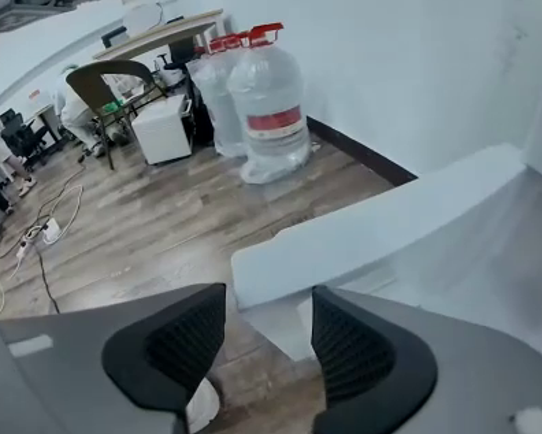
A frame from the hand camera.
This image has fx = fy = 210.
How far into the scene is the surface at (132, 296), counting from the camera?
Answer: Looks like 55.0 centimetres.
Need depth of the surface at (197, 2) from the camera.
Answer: Somewhere near 138.2 centimetres.
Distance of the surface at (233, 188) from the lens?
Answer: It's about 78.2 centimetres away.
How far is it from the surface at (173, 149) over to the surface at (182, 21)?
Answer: Estimated: 102.8 centimetres.
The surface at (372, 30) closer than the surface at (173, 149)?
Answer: Yes
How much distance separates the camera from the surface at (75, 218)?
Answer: Looks like 88.7 centimetres.
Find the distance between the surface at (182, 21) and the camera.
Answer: Roughly 100.0 centimetres.
